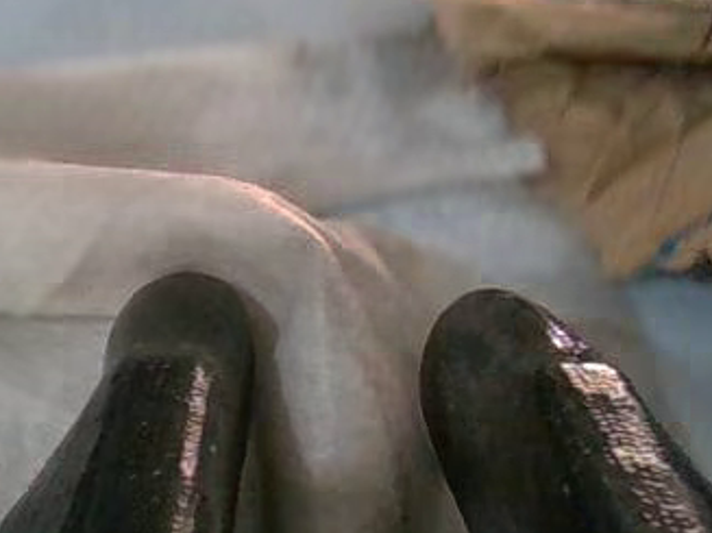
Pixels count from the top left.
How much distance separates the camera from the thin white sheet at (14, 249)?
11.0 centimetres
Give me the depth of the surface at (410, 479).
9.2 centimetres
which of the surface at (142, 196) and the surface at (164, 499) does the camera see from farther away
The surface at (142, 196)
Tell me the distance from the camera to the surface at (693, 518).
6.5 centimetres
how far away is the surface at (48, 423) from the camera in this shot
10.0 centimetres
what is distance between the thin white sheet at (14, 249) and the surface at (142, 196)
1.8 centimetres
What's the camera depth reading for the surface at (347, 262)?
11.5 centimetres
How far from the camera would you say the surface at (33, 423) is?
10.0 centimetres
